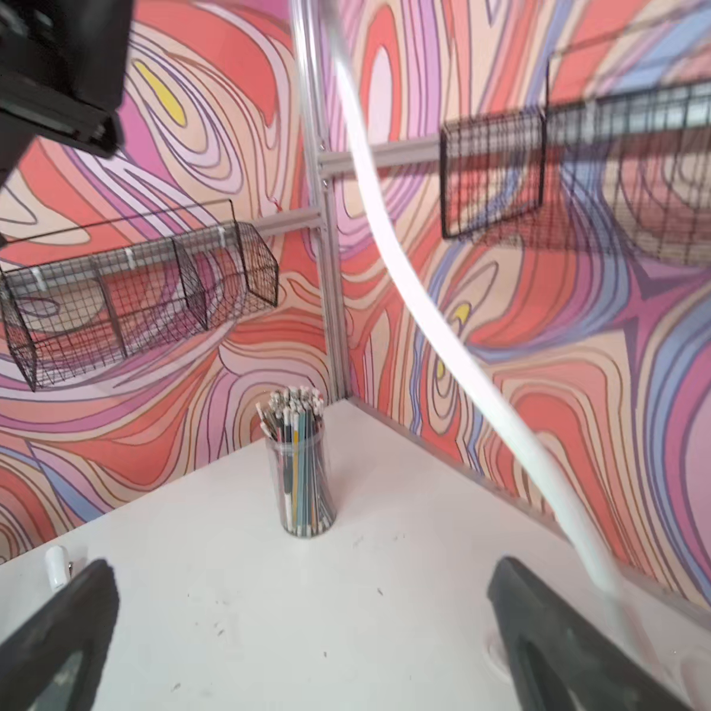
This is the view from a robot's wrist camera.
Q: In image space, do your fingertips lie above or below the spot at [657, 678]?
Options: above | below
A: above
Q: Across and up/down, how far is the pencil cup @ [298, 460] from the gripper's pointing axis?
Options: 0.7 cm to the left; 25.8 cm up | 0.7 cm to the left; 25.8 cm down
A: 0.7 cm to the left; 25.8 cm down
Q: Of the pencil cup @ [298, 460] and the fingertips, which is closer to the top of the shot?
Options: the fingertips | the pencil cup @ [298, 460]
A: the pencil cup @ [298, 460]
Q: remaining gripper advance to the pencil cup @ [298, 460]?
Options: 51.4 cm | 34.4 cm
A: 34.4 cm
